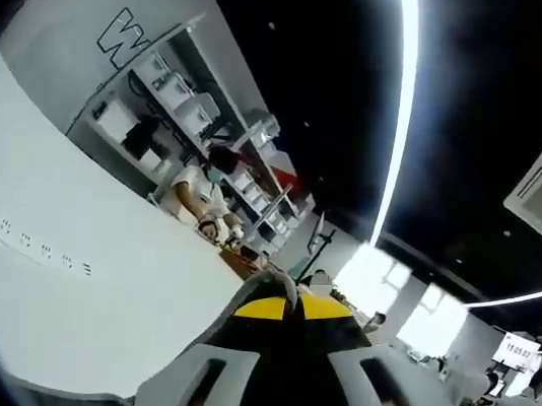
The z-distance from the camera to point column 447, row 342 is 317.2 cm.
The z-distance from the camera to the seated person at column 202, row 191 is 159.9 cm.
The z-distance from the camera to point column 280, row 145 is 399.8 cm.
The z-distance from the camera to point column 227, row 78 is 247.4 cm.
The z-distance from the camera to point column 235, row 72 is 250.5 cm.
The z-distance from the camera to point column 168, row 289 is 42.9 cm.
